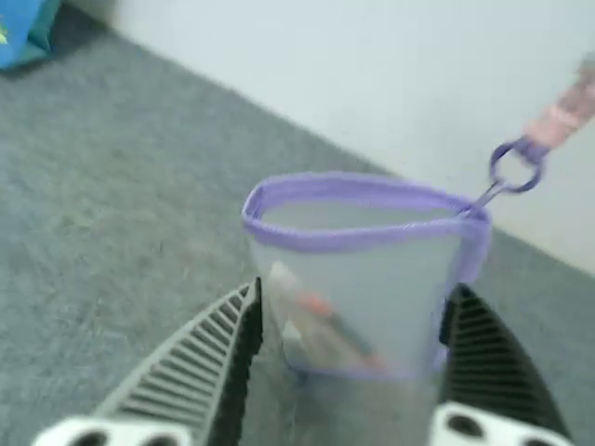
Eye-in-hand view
Operator: what depth is the point at (233, 243) at
(in centimetres) Use a full sentence.
Robot: The point at (233, 243) lies at roughly 40.9 cm from the camera.
Operator: Where along the depth axis is the point at (559, 347), counting from the camera, in centimetres? Use a full sentence.
Robot: The range from the camera to the point at (559, 347) is 51.9 cm.
Operator: Which has the larger depth value, the point at (14, 158) or the point at (122, 398)? Use a full sentence.
Robot: Seen from the camera, of the point at (14, 158) and the point at (122, 398) the further one is the point at (14, 158).
